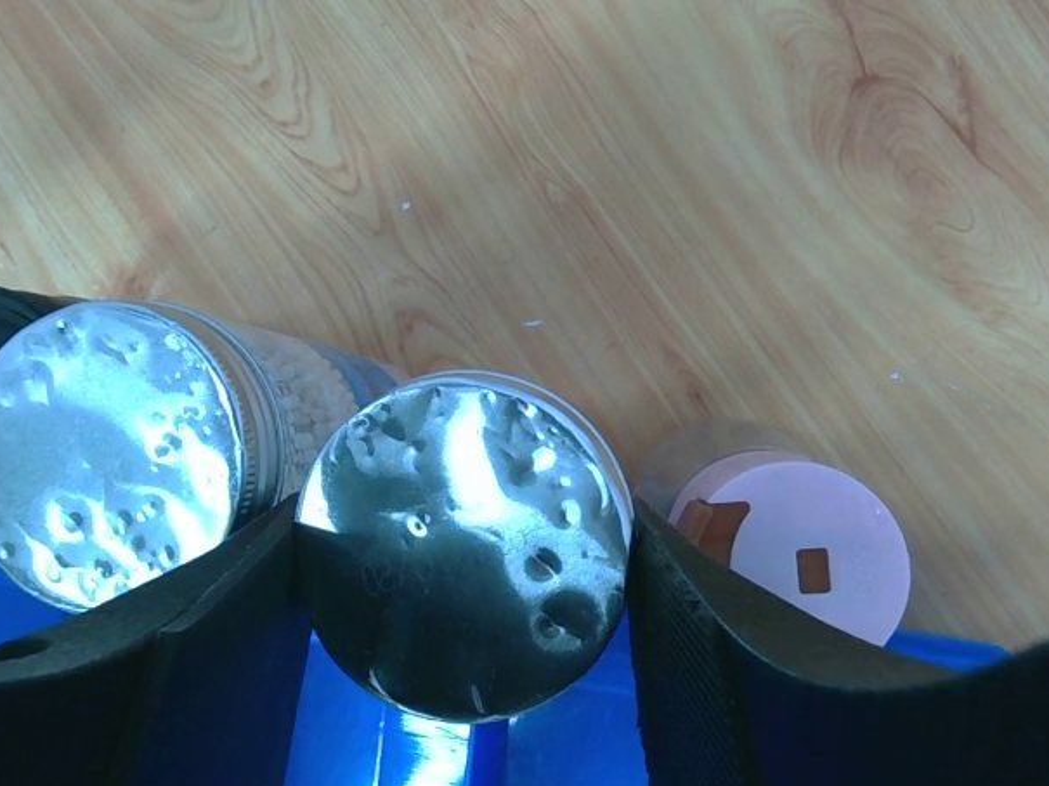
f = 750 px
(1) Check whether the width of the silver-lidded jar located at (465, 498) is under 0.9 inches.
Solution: No
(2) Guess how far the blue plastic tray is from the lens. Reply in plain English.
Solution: The blue plastic tray lies at roughly 10.6 inches from the camera.
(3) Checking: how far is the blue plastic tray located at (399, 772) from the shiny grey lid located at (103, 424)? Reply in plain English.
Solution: distance from the blue plastic tray located at (399, 772) to the shiny grey lid located at (103, 424) is roughly 7.6 inches
